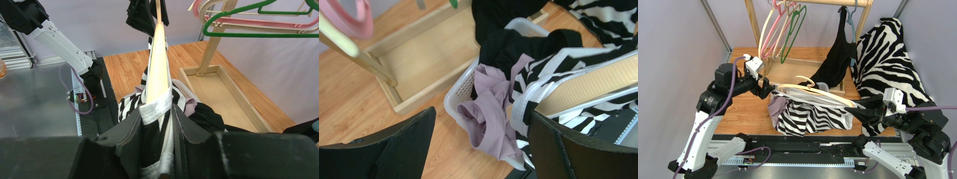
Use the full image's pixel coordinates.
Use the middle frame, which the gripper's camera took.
Is the gripper more to the left than the lavender garment at (491, 112) is? yes
From the wrist camera, does the white laundry basket at (457, 97) show up left or right of the gripper? left
How far are the pincers' tips from the white strap at (523, 108)? 3.9 centimeters
How much more must the gripper move forward for its fingers to be level with the lavender garment at (491, 112)? 9.9 centimeters
How far forward, along the gripper's axis, is the white laundry basket at (457, 97) from the tips of the jaws? 18.2 centimeters
